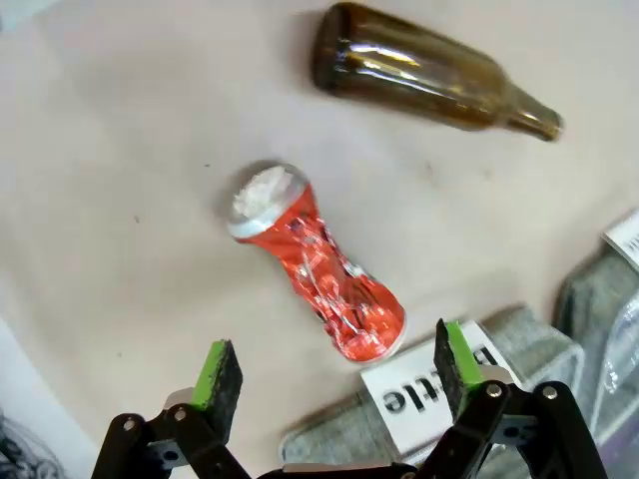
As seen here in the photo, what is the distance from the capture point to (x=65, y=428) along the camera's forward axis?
21.5cm

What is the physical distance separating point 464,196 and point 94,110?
25.7 cm

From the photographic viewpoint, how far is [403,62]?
0.165m

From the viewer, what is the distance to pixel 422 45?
0.542ft

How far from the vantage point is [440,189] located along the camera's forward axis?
251mm

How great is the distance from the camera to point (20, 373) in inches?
7.50

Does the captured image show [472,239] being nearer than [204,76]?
No

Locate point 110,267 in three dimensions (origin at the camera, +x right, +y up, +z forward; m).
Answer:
(-0.127, -0.014, 0.195)

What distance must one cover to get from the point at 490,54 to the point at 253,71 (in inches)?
7.15

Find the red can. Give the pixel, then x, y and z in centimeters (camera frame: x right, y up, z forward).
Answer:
[315,263], at (-0.2, -1.0, 19.0)

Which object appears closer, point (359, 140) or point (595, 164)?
point (359, 140)

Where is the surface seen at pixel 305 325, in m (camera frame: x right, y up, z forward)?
(-0.010, -0.057, 0.250)

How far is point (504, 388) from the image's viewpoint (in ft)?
0.311

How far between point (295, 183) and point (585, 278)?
0.352 metres

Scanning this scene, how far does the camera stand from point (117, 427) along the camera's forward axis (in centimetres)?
8.7

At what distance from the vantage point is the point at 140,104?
173 millimetres

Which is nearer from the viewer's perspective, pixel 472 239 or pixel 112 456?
pixel 112 456

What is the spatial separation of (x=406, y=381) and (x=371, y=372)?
0.096ft
